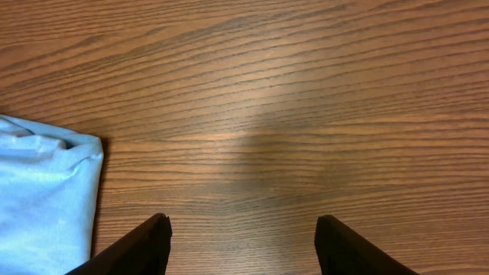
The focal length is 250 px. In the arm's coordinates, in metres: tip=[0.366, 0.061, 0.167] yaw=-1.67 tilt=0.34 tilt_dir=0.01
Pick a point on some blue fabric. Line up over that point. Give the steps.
Blue fabric: pixel (51, 156)
Spot straight below the gripper: (249, 154)
Gap right in the picture ≈ -0.219 m
Gap up in the picture ≈ -0.007 m
Picture right, in the arm's axes = (cos(yaw), sin(yaw)) = (cos(-1.67), sin(-1.67)) = (-0.099, -0.995)
Picture up, in the arm's axes = (-sin(yaw), cos(yaw)) = (0.995, -0.099)
Move = gap right × picture right + gap up × picture up = -0.219 × (-0.099, -0.995) + (-0.007) × (0.995, -0.099) = (0.015, 0.219) m
New position = tip + move = (0.366, 0.061) + (0.015, 0.219) = (0.381, 0.280) m
Distance to move = √(0.015² + 0.219²) = 0.220 m
Lined up already (within 0.02 m)? 0.220 ≥ 0.02, so no
